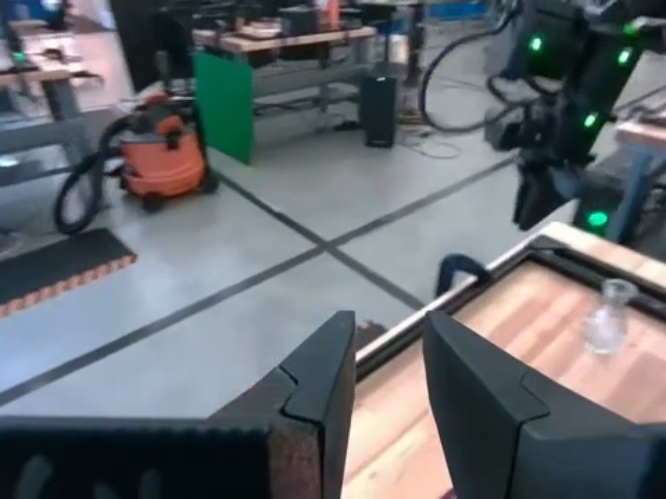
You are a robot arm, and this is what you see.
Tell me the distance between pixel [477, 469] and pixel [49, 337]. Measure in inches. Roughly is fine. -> ~87 in
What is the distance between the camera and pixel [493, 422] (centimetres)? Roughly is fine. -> Around 7 cm.
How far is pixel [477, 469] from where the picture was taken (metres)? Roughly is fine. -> The depth is 0.07 m.
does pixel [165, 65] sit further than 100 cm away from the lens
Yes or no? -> yes
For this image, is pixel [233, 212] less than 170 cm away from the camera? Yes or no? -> no
